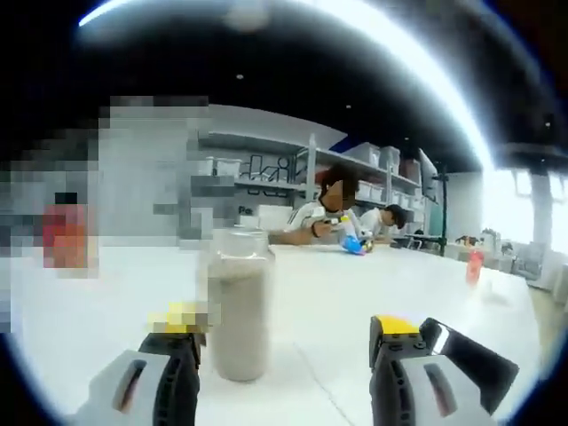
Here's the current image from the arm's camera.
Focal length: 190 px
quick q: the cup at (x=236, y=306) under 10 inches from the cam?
Yes.
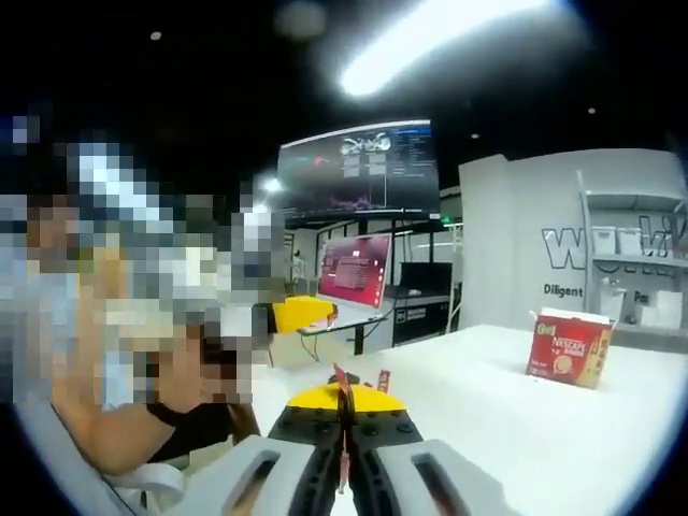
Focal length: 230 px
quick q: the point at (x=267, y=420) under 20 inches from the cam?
Yes.
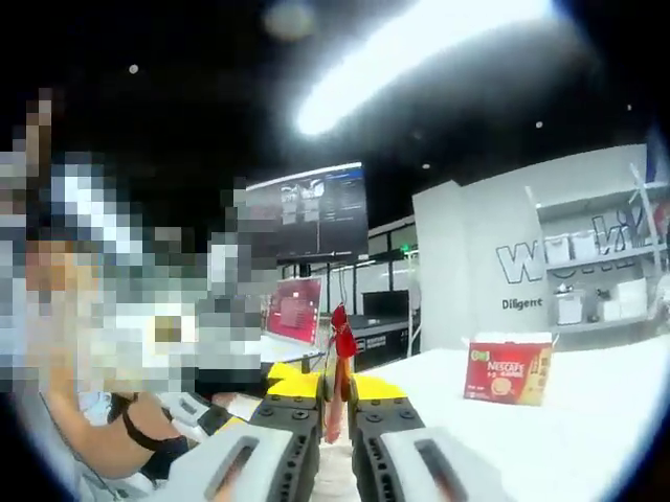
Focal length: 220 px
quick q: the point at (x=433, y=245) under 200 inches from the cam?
Yes.
